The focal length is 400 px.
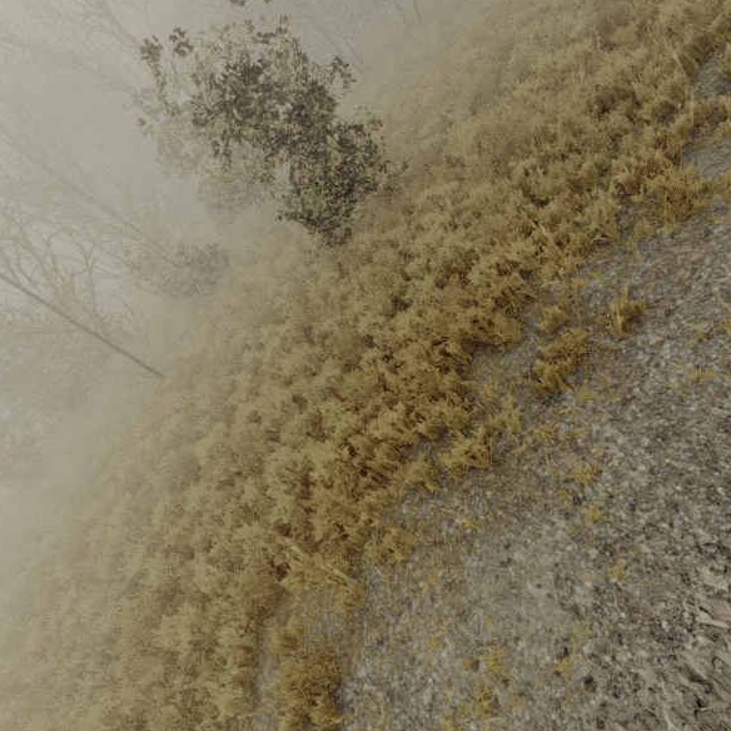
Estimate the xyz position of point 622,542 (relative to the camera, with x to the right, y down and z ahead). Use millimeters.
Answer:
(1941, 1331, 3074)

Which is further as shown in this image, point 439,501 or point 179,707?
point 179,707

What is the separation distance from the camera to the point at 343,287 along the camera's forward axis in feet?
27.2

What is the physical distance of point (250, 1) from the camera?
17.9 meters

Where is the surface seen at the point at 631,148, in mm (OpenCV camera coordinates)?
(3399, -2781, 5058)

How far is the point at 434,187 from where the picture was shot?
7.84m

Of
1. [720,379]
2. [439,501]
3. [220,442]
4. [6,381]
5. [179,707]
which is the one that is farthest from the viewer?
[6,381]

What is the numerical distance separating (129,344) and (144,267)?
4716 millimetres

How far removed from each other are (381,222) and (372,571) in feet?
23.6

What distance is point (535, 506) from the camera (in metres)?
3.62

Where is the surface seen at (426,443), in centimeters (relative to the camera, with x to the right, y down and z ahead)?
(73, 94, 487)

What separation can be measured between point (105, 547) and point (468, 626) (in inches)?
331

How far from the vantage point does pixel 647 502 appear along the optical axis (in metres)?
3.11

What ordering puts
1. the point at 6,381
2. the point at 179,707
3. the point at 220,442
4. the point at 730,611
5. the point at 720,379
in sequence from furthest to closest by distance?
the point at 6,381, the point at 220,442, the point at 179,707, the point at 720,379, the point at 730,611

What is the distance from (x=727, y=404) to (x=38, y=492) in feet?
66.1

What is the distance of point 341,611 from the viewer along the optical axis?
3924mm

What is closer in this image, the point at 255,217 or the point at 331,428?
the point at 331,428

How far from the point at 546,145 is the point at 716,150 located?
231 cm

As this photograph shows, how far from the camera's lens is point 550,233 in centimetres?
497

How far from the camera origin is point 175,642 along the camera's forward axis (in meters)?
5.37

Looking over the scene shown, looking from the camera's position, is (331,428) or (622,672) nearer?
(622,672)

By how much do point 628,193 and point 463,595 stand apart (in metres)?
4.85

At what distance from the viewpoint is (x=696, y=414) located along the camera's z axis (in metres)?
3.20
